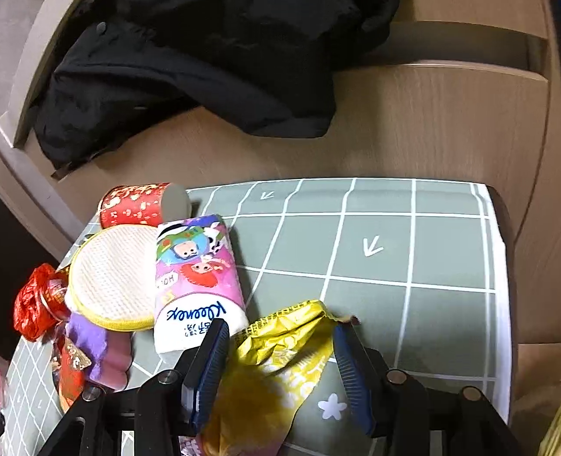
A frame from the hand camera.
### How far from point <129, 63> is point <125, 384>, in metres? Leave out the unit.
0.265

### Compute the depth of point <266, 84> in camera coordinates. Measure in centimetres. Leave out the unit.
16.4

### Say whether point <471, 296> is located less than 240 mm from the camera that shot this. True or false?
True

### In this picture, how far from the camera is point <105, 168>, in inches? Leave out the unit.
14.4

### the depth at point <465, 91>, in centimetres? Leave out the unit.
12.8

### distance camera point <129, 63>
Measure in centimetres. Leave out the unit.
17.7

